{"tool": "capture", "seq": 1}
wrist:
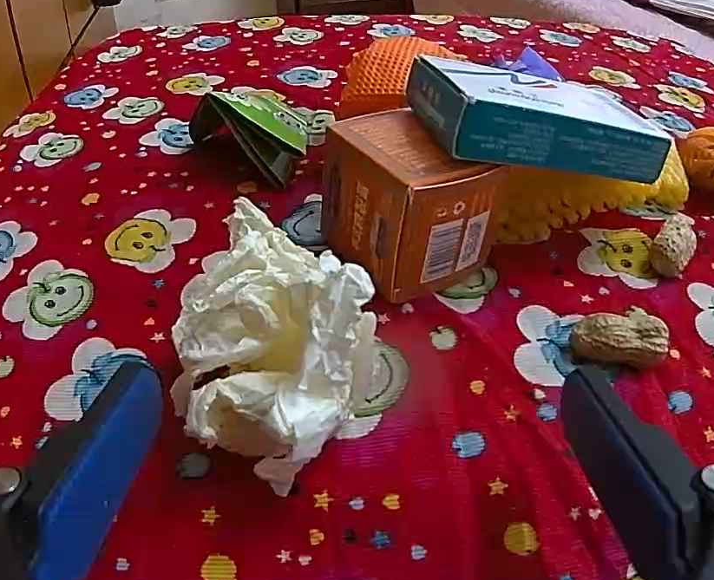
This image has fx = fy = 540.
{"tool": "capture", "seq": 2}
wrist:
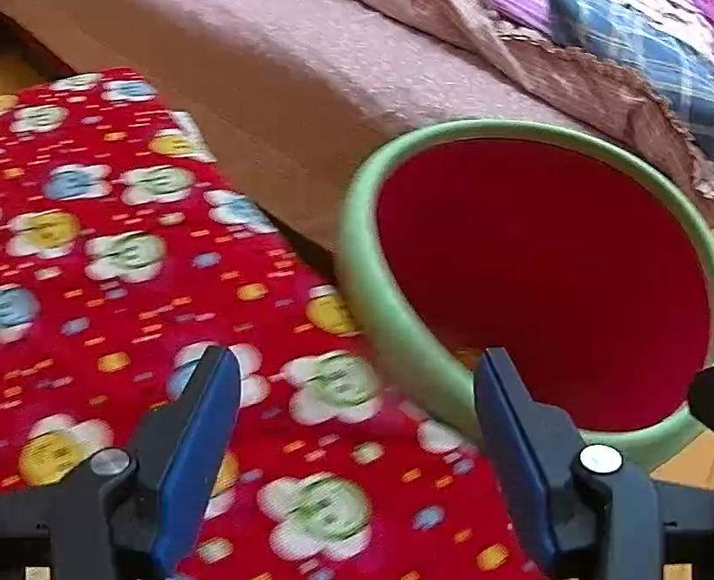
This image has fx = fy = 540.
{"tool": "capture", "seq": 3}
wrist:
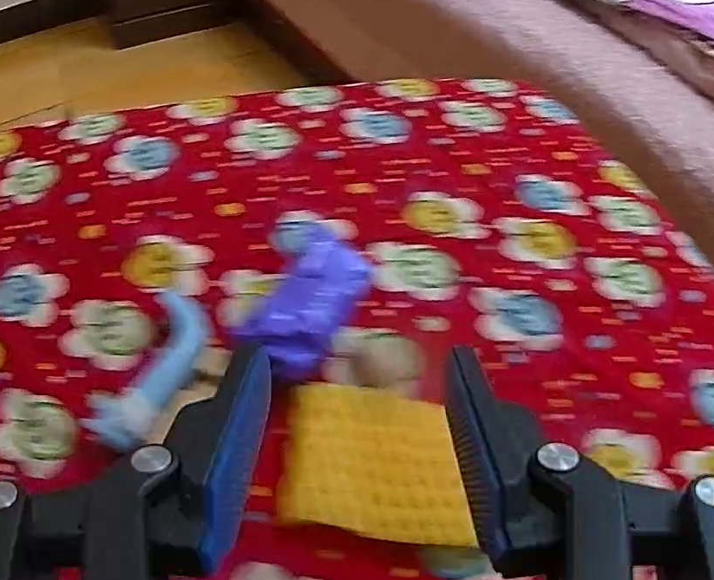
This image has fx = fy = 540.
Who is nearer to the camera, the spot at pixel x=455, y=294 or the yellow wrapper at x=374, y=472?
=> the yellow wrapper at x=374, y=472
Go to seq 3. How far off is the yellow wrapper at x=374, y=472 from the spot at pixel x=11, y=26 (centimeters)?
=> around 195.4 centimeters
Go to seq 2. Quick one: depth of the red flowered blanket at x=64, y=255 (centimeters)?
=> around 24.8 centimeters
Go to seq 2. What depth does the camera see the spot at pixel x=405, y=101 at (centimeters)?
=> around 62.6 centimeters
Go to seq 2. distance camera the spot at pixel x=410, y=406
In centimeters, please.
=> around 22.3 centimeters
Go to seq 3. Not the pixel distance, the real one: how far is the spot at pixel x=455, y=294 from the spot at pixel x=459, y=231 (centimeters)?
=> around 4.2 centimeters
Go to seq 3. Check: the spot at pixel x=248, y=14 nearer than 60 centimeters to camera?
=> no
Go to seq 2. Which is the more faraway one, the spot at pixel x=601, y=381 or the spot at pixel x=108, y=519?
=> the spot at pixel x=601, y=381
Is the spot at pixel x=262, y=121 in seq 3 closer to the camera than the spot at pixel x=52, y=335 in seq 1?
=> no
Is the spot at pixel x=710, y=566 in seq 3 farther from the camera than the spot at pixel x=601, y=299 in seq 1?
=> no
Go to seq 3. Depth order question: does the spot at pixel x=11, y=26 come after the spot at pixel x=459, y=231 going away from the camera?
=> yes
